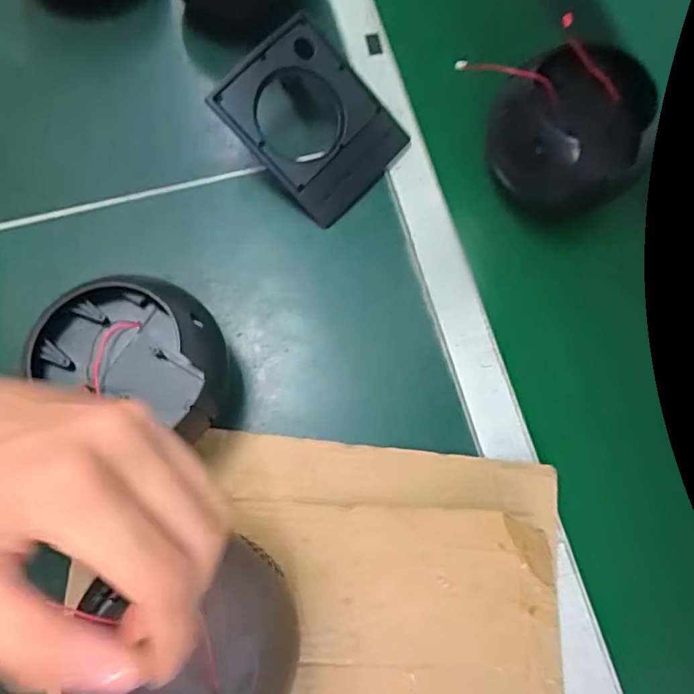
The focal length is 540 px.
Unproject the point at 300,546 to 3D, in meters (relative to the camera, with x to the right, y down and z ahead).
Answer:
(-0.034, 0.144, 0.391)

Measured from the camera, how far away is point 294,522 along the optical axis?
0.395 metres

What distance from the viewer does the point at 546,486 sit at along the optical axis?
394 millimetres

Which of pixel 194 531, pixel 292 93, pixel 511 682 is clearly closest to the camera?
pixel 194 531

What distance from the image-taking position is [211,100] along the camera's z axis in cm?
43.0

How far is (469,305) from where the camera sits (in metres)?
0.443

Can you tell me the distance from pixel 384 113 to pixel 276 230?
0.462ft

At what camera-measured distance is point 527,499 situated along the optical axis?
0.389 meters

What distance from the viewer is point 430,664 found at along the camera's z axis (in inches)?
14.54

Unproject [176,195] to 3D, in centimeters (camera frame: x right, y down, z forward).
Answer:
(-15.2, -13.5, 47.9)

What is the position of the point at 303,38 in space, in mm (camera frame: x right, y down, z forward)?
(-36, -256, 447)

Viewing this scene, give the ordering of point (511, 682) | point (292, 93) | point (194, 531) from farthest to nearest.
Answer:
point (292, 93)
point (511, 682)
point (194, 531)

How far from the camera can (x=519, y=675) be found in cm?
35.8

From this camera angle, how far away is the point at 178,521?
0.177m

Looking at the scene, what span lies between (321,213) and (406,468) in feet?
0.741

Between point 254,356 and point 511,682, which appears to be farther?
point 254,356

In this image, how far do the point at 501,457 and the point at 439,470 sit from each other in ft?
0.172

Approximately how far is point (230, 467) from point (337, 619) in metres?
0.132

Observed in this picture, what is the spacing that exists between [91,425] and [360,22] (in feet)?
1.665

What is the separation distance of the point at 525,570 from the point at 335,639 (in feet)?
0.457

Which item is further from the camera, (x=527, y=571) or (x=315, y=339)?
(x=315, y=339)

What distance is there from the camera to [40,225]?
1.544 ft

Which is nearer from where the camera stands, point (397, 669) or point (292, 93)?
point (397, 669)
